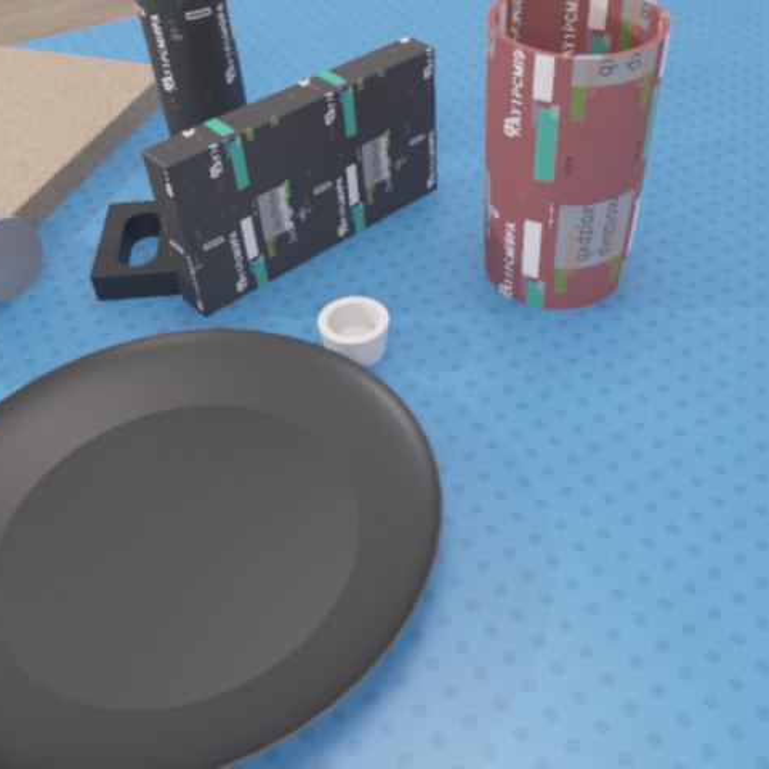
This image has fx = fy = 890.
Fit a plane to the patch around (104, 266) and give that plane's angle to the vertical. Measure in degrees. 89
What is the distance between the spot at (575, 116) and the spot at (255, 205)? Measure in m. 0.175
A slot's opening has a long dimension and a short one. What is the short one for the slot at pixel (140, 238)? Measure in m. 0.022
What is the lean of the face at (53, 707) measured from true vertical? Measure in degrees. 71
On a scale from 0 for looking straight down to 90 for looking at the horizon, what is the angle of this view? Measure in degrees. 45
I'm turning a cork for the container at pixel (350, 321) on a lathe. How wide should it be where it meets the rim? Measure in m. 0.027
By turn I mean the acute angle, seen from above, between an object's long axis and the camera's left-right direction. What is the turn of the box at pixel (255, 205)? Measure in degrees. 42
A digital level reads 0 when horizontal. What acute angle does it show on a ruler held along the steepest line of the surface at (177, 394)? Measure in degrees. 20
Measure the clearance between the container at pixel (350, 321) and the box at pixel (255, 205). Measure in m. 0.059
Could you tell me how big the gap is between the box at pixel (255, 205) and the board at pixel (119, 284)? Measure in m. 0.004
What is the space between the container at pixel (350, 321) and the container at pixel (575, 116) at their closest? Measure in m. 0.072
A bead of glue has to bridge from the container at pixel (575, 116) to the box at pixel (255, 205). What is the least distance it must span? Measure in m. 0.062
